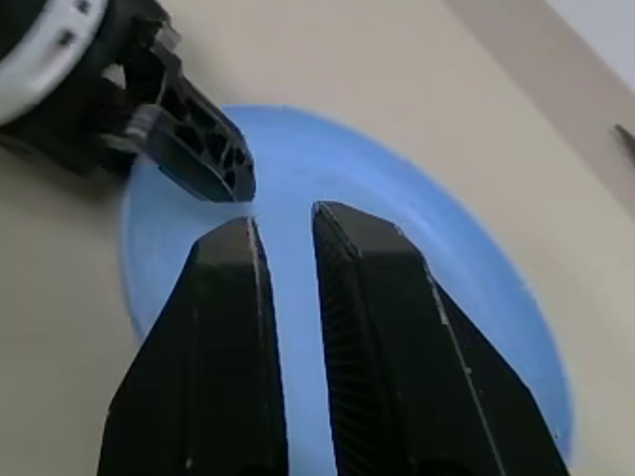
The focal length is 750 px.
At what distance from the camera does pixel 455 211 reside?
1.203ft

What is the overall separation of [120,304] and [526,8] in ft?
1.838

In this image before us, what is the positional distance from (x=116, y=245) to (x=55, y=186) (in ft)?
0.099

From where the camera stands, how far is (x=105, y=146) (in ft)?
0.773

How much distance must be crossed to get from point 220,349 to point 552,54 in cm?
62.9

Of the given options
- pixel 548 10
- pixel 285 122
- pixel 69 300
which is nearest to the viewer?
pixel 69 300

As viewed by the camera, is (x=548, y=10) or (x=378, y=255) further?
(x=548, y=10)

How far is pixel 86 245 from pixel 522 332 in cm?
19.6

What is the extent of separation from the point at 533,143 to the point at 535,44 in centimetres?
16.5

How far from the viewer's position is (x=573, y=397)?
1.123 feet

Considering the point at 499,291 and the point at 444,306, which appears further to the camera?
the point at 499,291

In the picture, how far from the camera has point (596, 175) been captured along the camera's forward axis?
52.3 cm

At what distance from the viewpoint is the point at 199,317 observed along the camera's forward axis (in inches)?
2.80

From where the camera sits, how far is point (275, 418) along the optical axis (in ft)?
0.209

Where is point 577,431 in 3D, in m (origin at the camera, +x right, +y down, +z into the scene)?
(0.104, 0.078, 0.326)

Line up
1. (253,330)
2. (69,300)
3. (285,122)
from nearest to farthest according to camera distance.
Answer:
(253,330), (69,300), (285,122)

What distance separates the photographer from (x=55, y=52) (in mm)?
198

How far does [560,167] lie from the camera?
50.1 centimetres

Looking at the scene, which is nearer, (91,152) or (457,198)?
(91,152)

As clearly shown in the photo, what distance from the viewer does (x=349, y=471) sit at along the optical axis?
0.075 meters

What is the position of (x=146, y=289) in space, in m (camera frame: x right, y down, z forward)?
(-0.057, 0.017, 0.246)

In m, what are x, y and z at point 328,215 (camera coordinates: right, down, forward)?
(0.001, -0.003, 0.093)

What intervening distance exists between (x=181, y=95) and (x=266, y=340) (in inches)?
7.10
